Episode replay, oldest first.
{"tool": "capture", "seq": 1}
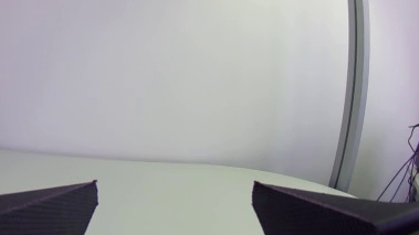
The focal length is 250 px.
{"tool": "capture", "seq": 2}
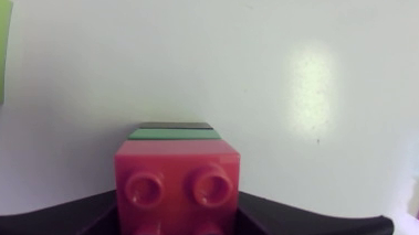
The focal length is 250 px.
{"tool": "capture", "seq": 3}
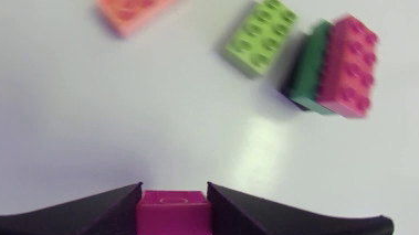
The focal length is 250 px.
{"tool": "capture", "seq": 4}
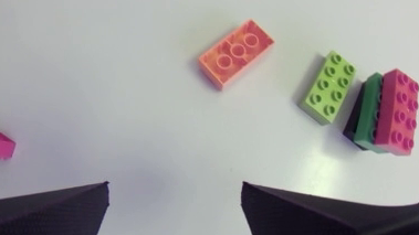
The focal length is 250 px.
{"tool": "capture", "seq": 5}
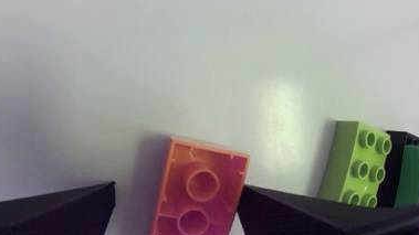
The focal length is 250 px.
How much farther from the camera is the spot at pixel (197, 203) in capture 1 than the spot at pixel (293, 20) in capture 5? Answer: 16 in
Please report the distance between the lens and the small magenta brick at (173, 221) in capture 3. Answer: 4 in
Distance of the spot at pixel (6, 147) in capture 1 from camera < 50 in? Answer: yep
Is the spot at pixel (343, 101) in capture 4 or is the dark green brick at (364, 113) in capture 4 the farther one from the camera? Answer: the spot at pixel (343, 101) in capture 4
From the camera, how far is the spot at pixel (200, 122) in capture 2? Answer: 5 in
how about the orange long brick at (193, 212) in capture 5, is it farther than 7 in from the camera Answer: nope
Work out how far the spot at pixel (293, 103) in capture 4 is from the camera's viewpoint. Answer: 9 in
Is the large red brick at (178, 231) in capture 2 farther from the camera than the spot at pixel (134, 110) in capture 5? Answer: nope
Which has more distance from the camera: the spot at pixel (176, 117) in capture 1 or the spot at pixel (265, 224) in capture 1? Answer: the spot at pixel (176, 117) in capture 1
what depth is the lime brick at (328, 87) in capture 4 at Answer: 8 in
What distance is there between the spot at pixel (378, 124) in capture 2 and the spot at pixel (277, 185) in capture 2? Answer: 3 in
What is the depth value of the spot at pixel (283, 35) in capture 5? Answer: 5 in
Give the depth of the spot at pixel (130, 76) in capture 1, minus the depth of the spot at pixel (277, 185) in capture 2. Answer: 24 in
